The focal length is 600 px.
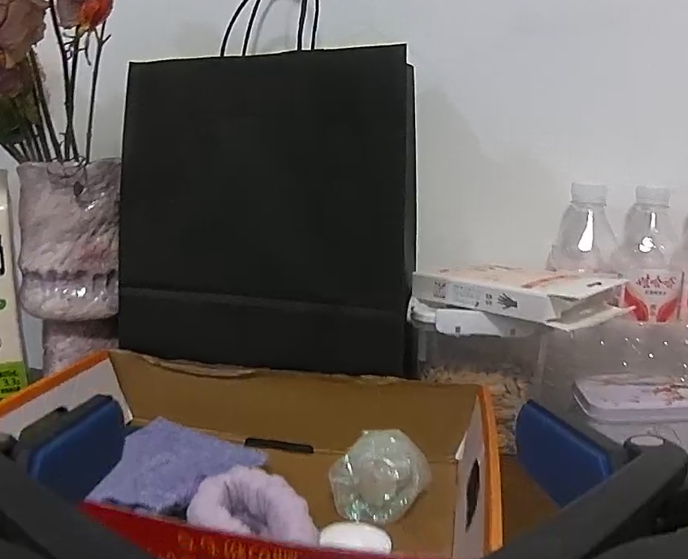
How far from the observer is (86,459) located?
0.351ft

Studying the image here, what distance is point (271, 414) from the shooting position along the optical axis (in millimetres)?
488

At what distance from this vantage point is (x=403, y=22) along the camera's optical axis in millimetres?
532

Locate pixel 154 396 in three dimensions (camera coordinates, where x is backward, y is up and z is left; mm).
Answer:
(-507, -103, 166)

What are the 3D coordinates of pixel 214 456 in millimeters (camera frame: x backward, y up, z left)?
(-416, -128, 93)

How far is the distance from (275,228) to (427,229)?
0.525 feet

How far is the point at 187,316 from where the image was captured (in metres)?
0.50

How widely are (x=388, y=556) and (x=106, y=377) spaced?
0.34 metres

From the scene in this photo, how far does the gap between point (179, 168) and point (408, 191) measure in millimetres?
192

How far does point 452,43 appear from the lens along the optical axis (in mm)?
527

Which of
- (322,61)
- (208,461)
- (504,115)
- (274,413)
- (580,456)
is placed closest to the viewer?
(580,456)

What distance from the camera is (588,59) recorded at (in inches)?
19.82

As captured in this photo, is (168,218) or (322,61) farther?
(168,218)

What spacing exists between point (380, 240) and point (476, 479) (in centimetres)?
19.0

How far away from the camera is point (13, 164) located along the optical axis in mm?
641

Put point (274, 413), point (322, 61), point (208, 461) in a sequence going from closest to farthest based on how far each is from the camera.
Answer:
1. point (208, 461)
2. point (322, 61)
3. point (274, 413)

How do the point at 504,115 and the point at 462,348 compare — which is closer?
the point at 462,348

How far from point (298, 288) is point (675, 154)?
0.37 m

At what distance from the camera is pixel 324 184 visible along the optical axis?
45.8 cm

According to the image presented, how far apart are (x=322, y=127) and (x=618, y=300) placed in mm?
280

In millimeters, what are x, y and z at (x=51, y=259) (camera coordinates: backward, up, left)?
(-501, 17, 264)

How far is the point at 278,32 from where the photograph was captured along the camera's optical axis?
1.823 ft

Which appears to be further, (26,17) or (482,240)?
(482,240)
